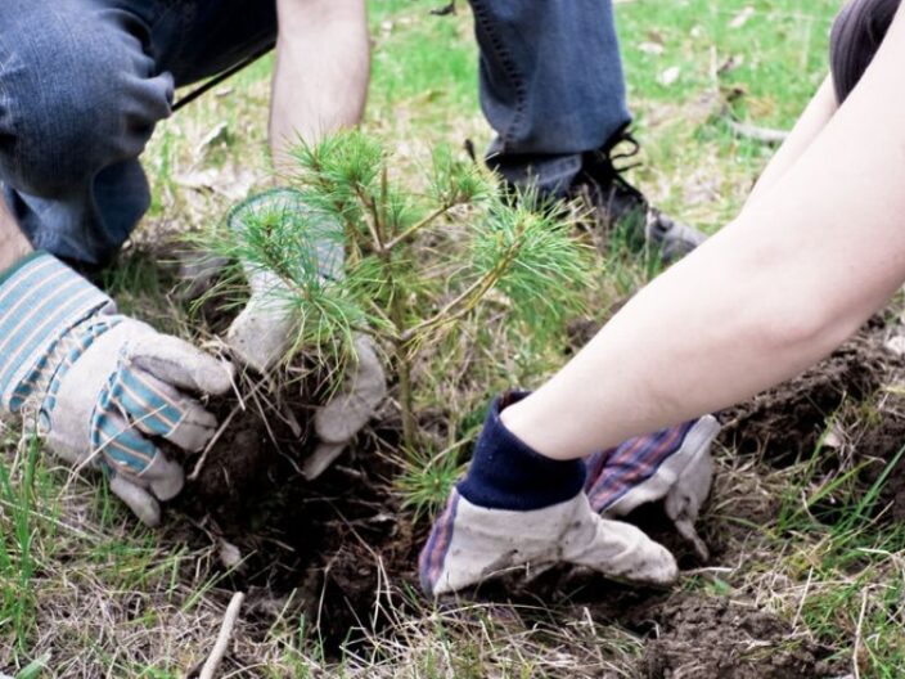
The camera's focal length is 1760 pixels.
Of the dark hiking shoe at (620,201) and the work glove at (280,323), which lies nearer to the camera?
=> The work glove.
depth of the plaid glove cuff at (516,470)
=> Around 1.26 metres.
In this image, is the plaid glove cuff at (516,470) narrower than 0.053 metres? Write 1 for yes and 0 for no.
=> 0
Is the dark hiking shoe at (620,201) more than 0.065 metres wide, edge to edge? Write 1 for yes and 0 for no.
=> 1
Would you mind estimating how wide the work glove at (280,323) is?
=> Close to 0.11 metres.
